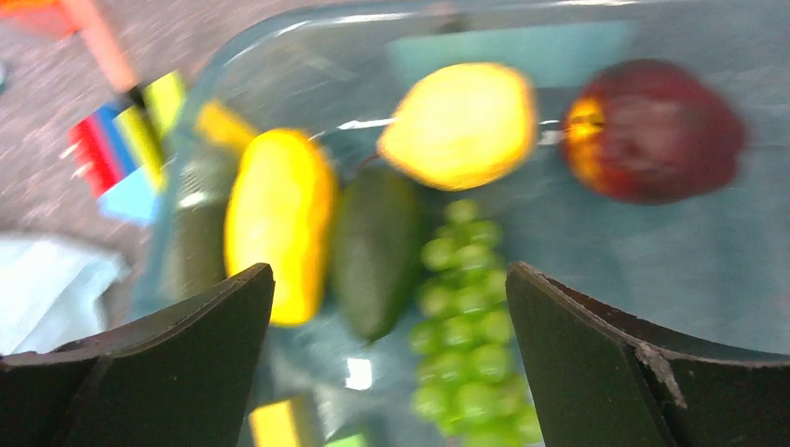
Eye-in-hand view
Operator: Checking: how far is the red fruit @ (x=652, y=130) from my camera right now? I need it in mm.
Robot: Roughly 184 mm
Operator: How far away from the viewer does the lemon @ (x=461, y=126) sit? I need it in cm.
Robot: Roughly 20.6 cm
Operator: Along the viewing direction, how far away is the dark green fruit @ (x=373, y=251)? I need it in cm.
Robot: Roughly 21.9 cm
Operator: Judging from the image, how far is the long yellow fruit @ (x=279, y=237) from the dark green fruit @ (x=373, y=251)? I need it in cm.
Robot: Roughly 5.7 cm
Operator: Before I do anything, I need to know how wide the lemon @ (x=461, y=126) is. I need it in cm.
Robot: Roughly 7.3 cm
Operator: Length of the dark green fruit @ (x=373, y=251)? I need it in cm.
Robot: Roughly 9.9 cm
